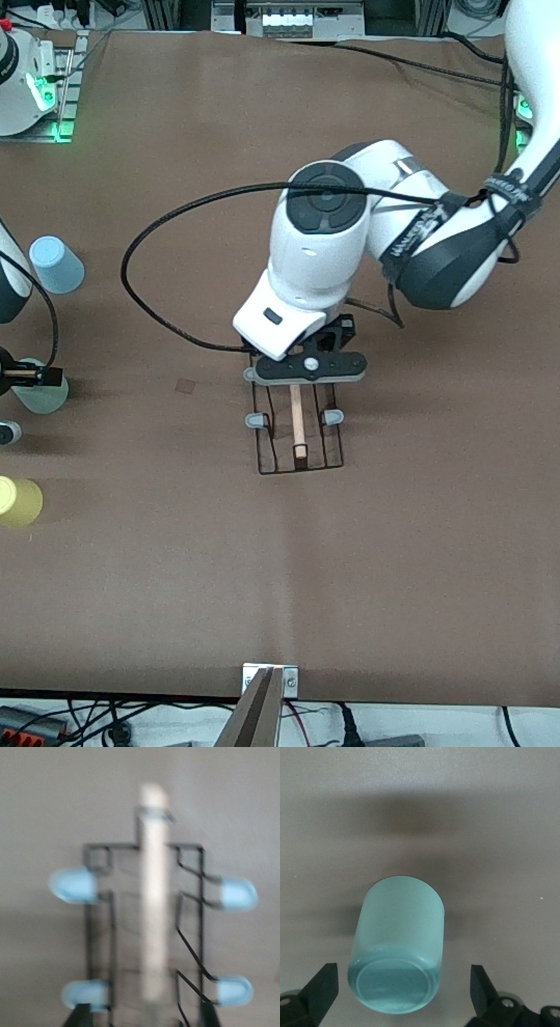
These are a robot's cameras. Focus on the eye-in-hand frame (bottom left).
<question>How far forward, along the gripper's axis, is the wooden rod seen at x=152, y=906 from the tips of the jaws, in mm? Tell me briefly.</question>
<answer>Something like 116 millimeters.</answer>
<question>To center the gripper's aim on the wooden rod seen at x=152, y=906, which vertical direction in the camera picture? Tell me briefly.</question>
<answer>Up in the wrist-cam view.</answer>
